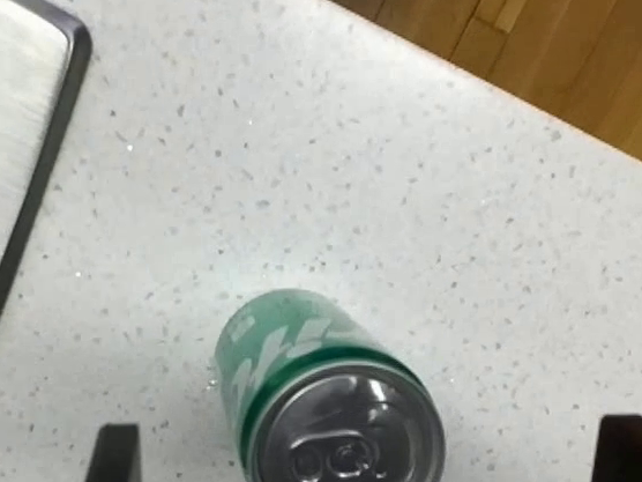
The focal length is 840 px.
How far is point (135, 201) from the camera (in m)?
0.31
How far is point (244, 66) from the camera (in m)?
0.30
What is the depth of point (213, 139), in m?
0.30
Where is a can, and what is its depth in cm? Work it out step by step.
Location: (331, 413)
Edge pixels: (239, 457), (410, 371)
Apparent size = sqrt((410 - 239)^2 + (457 - 371)^2) = 191 px
True size ≈ 5.1 cm
Distance from the camera = focal length * true size / apparent size = 840 * 5.1 / 191 = 22.4 cm
